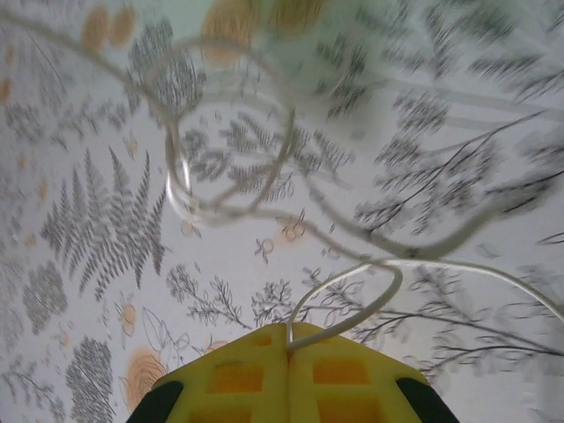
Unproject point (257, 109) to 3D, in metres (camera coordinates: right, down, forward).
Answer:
(-0.012, -0.046, 0.156)

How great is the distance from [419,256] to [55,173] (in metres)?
0.275

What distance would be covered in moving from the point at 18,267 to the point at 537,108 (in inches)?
14.40

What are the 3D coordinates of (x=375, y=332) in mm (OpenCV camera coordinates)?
(31, 41, 117)

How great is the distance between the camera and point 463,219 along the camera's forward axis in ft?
0.346

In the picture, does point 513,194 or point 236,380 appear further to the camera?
point 513,194

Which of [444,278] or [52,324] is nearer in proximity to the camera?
[444,278]

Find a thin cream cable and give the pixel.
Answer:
[357,310]

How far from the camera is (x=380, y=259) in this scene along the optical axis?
118 millimetres

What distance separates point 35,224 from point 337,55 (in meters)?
0.277

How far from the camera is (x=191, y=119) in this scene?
18.2 centimetres

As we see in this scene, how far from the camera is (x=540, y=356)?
9.2cm

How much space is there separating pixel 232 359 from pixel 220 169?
4.28 inches

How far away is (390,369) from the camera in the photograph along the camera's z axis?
6.7 cm

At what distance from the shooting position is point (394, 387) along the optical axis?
0.061 m

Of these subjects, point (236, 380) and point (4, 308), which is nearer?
point (236, 380)

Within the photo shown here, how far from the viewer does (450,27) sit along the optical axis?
0.370 ft

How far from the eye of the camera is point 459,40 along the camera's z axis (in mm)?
111
